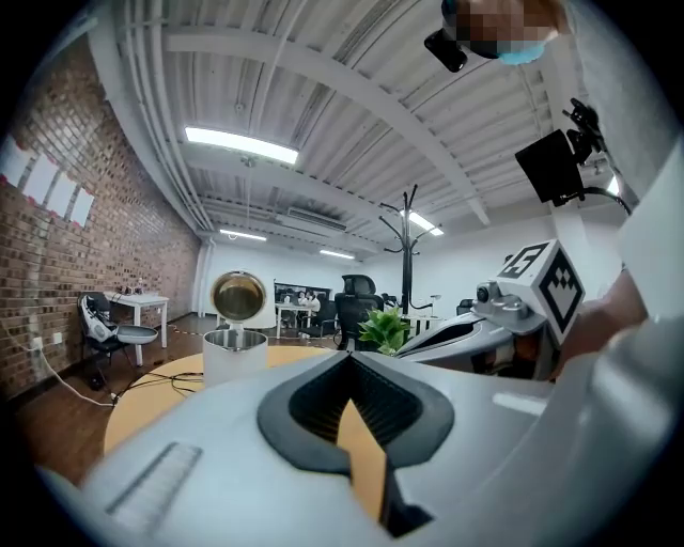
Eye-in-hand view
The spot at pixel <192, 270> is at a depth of 357 centimeters.
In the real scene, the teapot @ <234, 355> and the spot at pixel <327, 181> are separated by 299 centimeters, point to point.
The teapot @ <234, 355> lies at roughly 23 centimeters from the camera.
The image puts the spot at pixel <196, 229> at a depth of 339 centimeters.
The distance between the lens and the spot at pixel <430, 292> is 365 centimeters.
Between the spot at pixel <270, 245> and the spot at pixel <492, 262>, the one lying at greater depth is the spot at pixel <270, 245>.
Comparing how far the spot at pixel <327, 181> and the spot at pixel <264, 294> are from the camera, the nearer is the spot at pixel <264, 294>.
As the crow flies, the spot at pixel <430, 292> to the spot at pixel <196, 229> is 631 centimeters.
